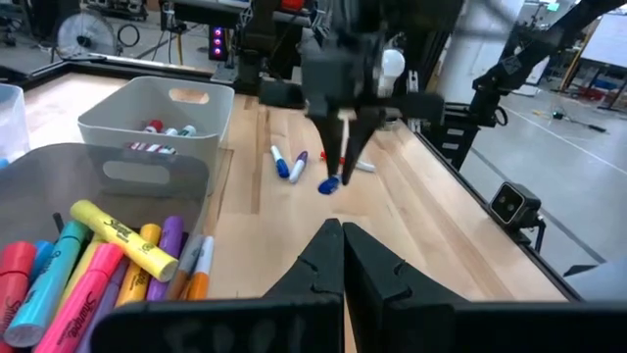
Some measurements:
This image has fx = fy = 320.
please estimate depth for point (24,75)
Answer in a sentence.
The estimated depth of point (24,75) from the camera is 60.0 cm.
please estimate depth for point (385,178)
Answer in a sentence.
The estimated depth of point (385,178) from the camera is 53.1 cm.
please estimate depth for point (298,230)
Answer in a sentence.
The estimated depth of point (298,230) from the camera is 37.7 cm.
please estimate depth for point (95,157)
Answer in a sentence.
The estimated depth of point (95,157) from the camera is 29.1 cm.
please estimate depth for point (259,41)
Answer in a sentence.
The estimated depth of point (259,41) from the camera is 70.1 cm.
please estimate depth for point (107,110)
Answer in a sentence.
The estimated depth of point (107,110) from the camera is 38.5 cm.
